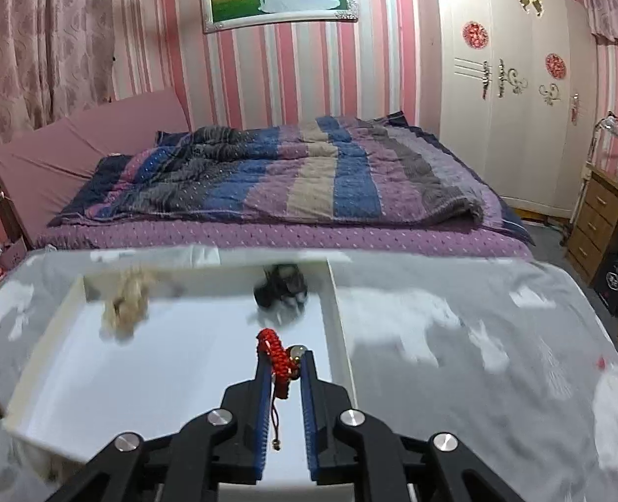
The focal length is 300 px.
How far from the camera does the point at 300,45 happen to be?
7.294ft

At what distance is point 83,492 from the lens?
3.3 centimetres

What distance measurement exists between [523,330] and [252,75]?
9.210 feet

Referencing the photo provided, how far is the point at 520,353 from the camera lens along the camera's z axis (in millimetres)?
254

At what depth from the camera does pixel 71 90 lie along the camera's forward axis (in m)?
1.29

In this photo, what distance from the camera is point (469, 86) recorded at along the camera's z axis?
1.74 m

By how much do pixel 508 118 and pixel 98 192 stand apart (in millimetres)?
2759

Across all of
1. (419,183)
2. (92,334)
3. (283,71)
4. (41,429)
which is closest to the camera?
(41,429)

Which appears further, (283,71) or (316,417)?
(283,71)

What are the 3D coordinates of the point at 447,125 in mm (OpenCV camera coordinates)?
(1024, -931, 1936)

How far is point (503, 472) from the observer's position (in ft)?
0.52

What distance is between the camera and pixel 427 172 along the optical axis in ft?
4.22

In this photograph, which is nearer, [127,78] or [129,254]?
[129,254]

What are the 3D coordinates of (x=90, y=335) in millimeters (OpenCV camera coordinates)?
(-256, 94, 281)

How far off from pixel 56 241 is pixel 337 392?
1.52m

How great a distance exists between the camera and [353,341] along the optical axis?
11.27 inches

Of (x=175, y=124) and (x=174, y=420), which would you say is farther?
(x=175, y=124)

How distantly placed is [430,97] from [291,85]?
1194 mm

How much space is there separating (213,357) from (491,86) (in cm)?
242.8

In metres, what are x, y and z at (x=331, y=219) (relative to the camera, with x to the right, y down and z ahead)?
(0.074, -0.104, 1.001)

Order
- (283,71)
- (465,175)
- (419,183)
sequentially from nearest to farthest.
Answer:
(419,183)
(465,175)
(283,71)

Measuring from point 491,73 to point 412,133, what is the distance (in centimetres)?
82.8

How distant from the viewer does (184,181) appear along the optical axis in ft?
4.44
